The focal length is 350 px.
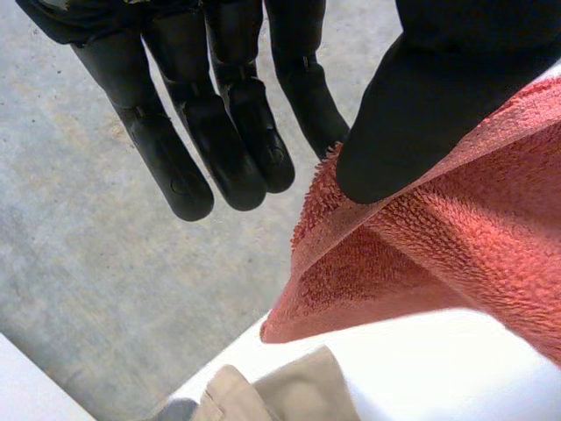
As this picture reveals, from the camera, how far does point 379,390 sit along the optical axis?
33.9cm

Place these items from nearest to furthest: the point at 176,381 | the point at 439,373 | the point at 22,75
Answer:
the point at 439,373, the point at 22,75, the point at 176,381

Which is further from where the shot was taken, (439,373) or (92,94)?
(92,94)

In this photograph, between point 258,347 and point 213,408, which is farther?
point 258,347

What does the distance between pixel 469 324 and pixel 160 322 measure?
1.547 ft

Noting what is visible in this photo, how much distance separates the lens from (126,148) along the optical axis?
0.552 meters

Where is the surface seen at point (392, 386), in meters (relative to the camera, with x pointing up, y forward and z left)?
(-0.169, 0.334, -0.109)

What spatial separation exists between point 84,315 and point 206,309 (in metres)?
0.194

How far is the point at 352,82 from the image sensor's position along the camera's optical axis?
25.97 inches

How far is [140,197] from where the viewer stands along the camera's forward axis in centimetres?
56.3

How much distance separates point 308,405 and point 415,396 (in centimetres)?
10.9

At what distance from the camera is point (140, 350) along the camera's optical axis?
0.582m

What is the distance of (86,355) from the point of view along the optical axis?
557mm

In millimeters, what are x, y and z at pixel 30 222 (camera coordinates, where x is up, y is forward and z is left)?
(-14, 519, 382)

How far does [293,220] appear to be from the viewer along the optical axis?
2.118 ft

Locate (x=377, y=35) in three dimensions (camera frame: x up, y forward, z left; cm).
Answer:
(34.8, 66.8, -18.8)

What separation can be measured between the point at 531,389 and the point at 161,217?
0.518m

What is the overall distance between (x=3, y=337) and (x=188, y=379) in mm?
291

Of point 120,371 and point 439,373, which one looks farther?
point 120,371

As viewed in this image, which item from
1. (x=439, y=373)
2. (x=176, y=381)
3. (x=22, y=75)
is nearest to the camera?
(x=439, y=373)

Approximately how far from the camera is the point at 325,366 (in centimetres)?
38.2

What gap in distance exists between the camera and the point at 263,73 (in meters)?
0.608

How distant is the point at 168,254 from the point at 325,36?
487 millimetres
